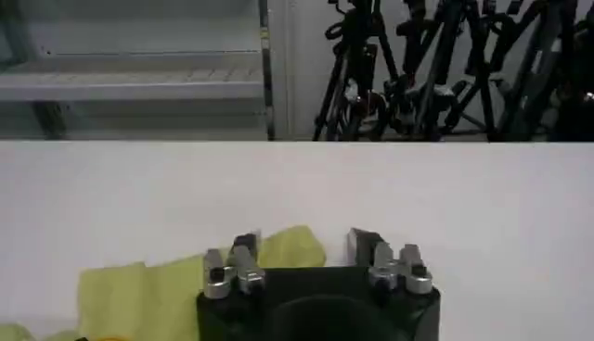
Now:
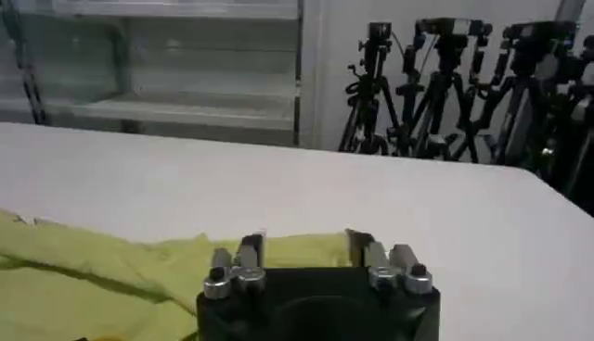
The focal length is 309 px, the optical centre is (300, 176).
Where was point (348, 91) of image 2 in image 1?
[328, 35]
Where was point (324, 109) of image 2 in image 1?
[298, 62]
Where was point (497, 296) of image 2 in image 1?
out of view
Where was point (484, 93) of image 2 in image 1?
[499, 25]
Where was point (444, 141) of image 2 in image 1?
[451, 92]
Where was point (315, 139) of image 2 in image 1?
[290, 101]
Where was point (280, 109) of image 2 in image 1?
[244, 68]
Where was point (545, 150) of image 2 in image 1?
[588, 95]
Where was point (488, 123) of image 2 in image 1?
[501, 65]
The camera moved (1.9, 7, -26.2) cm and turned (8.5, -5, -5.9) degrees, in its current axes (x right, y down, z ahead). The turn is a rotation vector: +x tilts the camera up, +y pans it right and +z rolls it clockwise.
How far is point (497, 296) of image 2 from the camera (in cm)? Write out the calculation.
In image 1: out of view, so can't triangulate
Estimated depth ≈ 28.4 cm
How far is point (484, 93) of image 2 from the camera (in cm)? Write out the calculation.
In image 1: (499, 25)
Lens distortion: small
Without the rotation = (499, 25) rotated by (-8.5, 5, 5.9) degrees = (539, 93)
Disparity in x = 539 - 484 = 55 px
Pixels from centre = 539 - 300 = 239 px
Depth = (focal length × move right - pixels from centre × move ahead) / disparity = (309 × 1.9 - 239 × (-26.2)) / 55 = (587.1 - (-6261.8)) / 55 = 6848.9 / 55 = 124.5 cm
